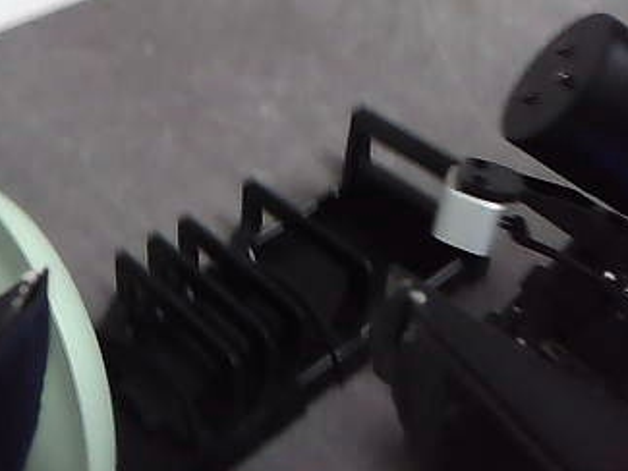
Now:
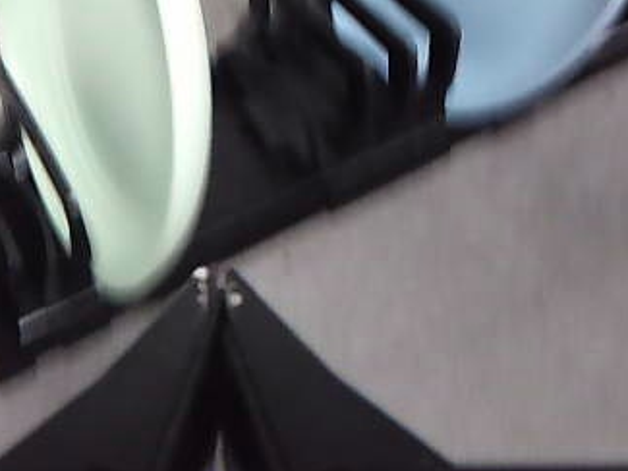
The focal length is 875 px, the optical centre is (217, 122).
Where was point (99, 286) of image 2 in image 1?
out of view
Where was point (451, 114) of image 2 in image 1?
[304, 382]
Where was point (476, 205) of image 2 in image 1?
[335, 463]
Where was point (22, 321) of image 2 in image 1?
out of view
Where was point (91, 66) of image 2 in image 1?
out of view
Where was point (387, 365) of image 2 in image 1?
out of view
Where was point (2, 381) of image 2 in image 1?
out of view
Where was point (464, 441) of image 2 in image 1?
out of view
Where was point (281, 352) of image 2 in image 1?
on the gripper
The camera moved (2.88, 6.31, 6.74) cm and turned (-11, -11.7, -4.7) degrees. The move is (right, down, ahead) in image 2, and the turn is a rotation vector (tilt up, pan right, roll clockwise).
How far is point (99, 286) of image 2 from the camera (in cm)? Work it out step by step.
Same point in image 1: out of view, so can't triangulate
Estimated depth ~ 38.8 cm
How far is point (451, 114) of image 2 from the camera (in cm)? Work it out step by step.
Same point in image 1: (304, 382)
Lens distortion: small
Corrected for the turn = (304, 382) rotated by (11, 11.7, 4.7) degrees = (469, 227)
Disparity in y = 227 - 114 = 113 px
Pixels from centre = 227 - 122 = 105 px
Depth = (focal length * move down - pixels from centre * move ahead) / disparity = (875 * 6.31 - 105 * 6.74) / 113 = (5521.25 - 707.7) / 113 = 4813.55 / 113 = 42.6 cm
